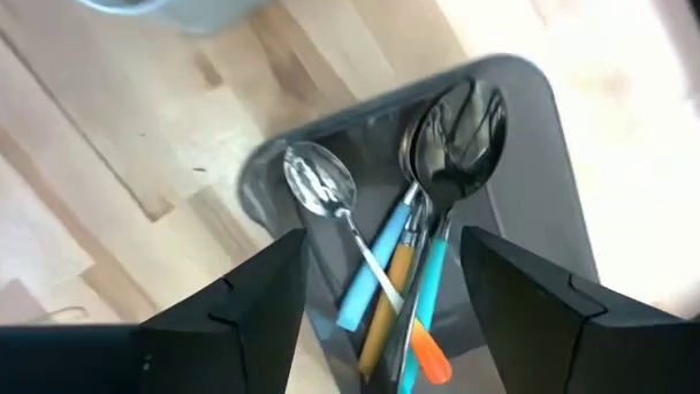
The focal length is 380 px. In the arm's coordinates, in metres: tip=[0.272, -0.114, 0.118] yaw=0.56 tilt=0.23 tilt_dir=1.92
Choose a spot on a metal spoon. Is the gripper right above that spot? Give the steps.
Metal spoon: at (321, 184)
Where the gripper would land: (363, 185)
Gap right in the picture ≈ -0.025 m
Gap up in the picture ≈ 0.003 m
Picture right, in the arm's axes = (cos(yaw), sin(yaw)) = (cos(0.56), sin(0.56)) = (0.847, 0.531)
Picture up, in the arm's axes = (-sin(yaw), cos(yaw)) = (-0.531, 0.847)
Move = gap right · picture right + gap up · picture up = -0.025 · (0.847, 0.531) + 0.003 · (-0.531, 0.847) = (-0.023, -0.011) m
Goal = tip + move = (0.272, -0.114) + (-0.023, -0.011) = (0.249, -0.125) m
Length of the move = √((-0.023)² + (-0.011)²) = 0.025 m
Lined up (within 0.02 m)? 0.025 ≥ 0.02, so no
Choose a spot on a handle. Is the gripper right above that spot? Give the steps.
Handle: at (383, 319)
Where the gripper would land: (363, 185)
Gap right in the picture ≈ 0.014 m
Gap up in the picture ≈ -0.085 m
Picture right, in the arm's axes = (cos(yaw), sin(yaw)) = (cos(0.56), sin(0.56)) = (0.847, 0.531)
Picture up, in the arm's axes = (-sin(yaw), cos(yaw)) = (-0.531, 0.847)
Move = gap right · picture right + gap up · picture up = 0.014 · (0.847, 0.531) + (-0.085) · (-0.531, 0.847) = (0.057, -0.065) m
Goal = tip + move = (0.272, -0.114) + (0.057, -0.065) = (0.329, -0.179) m
Length of the move = √(0.057² + (-0.065)²) = 0.086 m
Lined up (within 0.02 m)? 0.086 ≥ 0.02, so no
